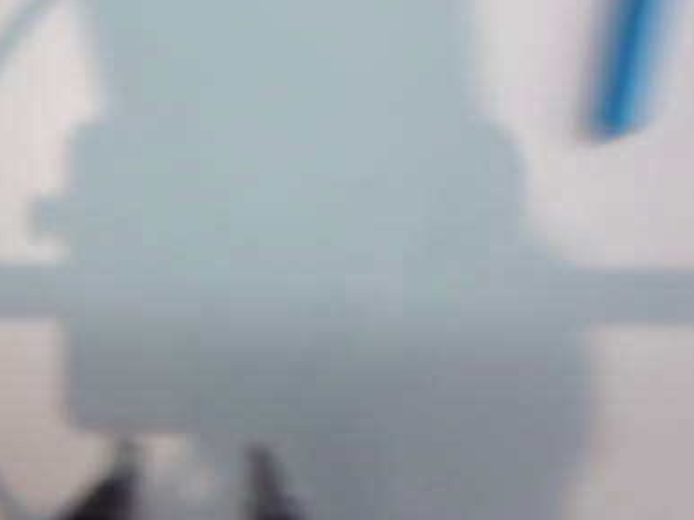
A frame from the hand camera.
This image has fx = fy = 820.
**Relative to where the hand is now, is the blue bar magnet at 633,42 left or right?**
right

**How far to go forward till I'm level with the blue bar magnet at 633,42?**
7.7 centimetres

